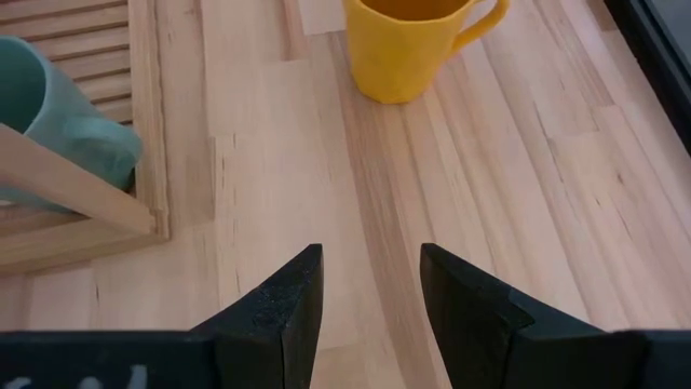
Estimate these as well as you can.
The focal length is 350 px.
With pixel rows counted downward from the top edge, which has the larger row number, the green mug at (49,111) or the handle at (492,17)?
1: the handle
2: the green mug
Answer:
2
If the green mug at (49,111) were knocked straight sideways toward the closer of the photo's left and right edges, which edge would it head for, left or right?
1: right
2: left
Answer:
2
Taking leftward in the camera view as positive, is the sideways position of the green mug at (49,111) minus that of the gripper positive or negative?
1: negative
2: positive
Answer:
2
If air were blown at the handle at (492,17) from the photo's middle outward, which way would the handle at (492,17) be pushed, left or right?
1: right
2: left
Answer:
1
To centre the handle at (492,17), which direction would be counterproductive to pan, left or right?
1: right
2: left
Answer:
2
